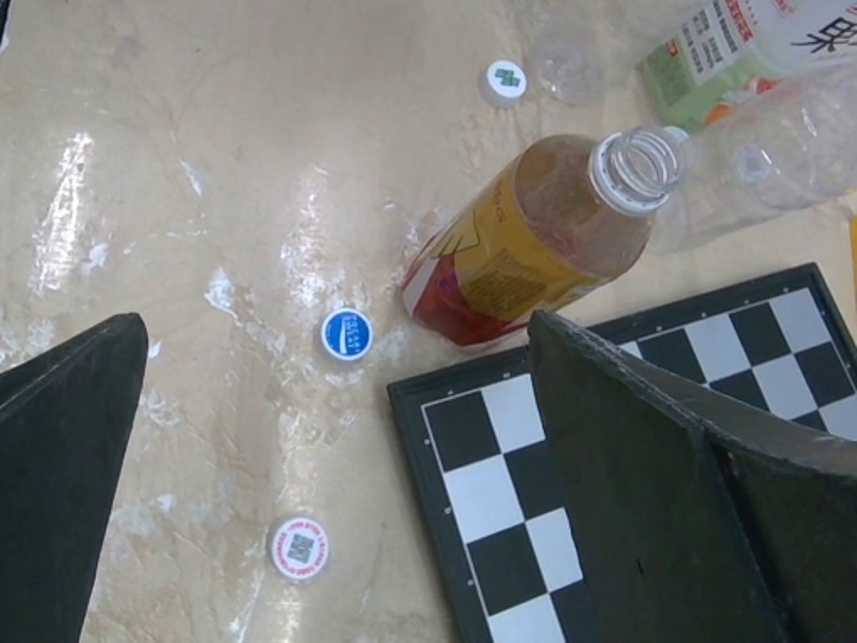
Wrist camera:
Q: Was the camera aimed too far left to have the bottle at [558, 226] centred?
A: yes
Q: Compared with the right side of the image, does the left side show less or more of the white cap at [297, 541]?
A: more
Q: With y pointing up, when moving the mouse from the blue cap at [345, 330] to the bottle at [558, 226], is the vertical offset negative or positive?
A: positive
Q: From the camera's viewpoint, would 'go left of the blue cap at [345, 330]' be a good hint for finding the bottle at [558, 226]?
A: no
